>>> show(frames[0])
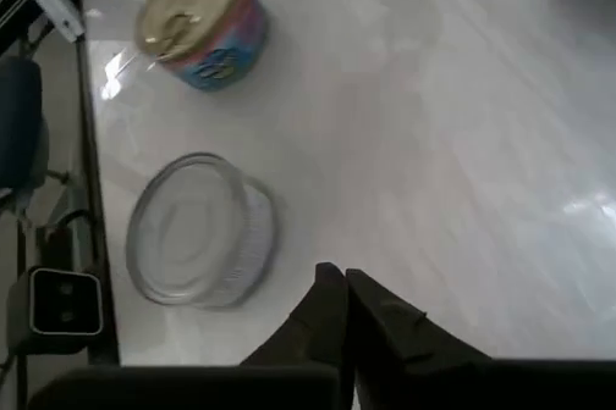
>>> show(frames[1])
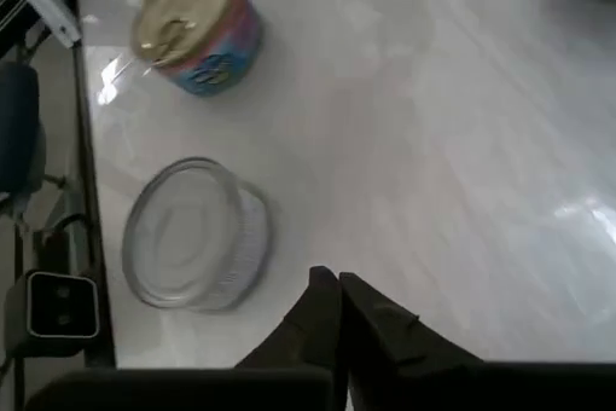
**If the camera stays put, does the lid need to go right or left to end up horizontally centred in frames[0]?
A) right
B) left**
A

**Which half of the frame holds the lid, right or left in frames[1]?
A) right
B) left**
B

